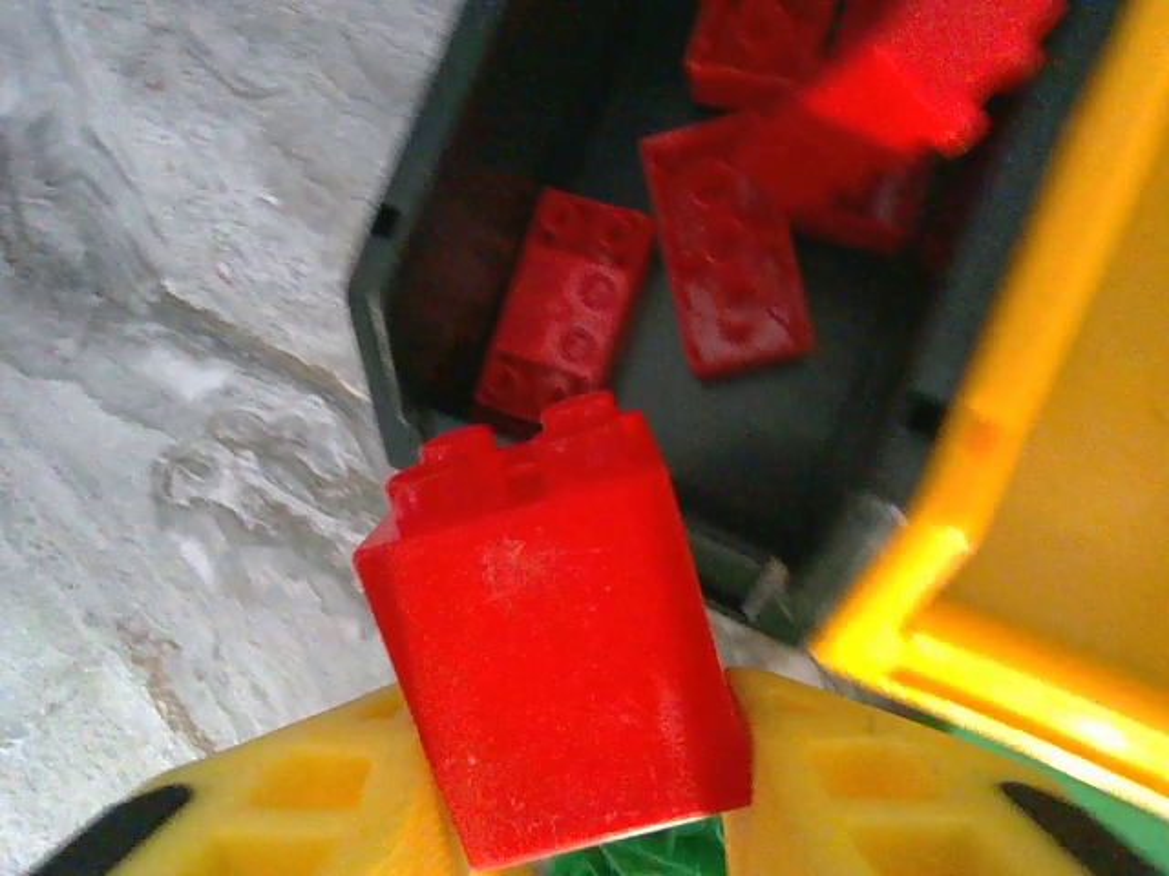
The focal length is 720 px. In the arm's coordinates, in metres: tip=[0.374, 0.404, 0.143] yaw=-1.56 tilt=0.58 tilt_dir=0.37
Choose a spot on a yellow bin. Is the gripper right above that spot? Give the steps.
Yellow bin: at (1020, 592)
Spot straight below the gripper: (595, 708)
Error right in the image ≈ 0.088 m
Error up in the image ≈ 0.002 m
Image right, in the arm's axes = (cos(yaw), sin(yaw)) = (cos(-1.56), sin(-1.56)) = (0.011, -1.000)
Image up, in the arm's axes = (-sin(yaw), cos(yaw)) = (1.000, 0.011)
Move = error right × image right + error up × image up = 0.088 × (0.011, -1.000) + 0.002 × (1.000, 0.011) = (0.003, -0.088) m
Goal = tip + move = (0.374, 0.404) + (0.003, -0.088) = (0.377, 0.316) m
Length of the move = √(0.003² + (-0.088)²) = 0.088 m
Lined up (within 0.02 m)? 0.088 ≥ 0.02, so no
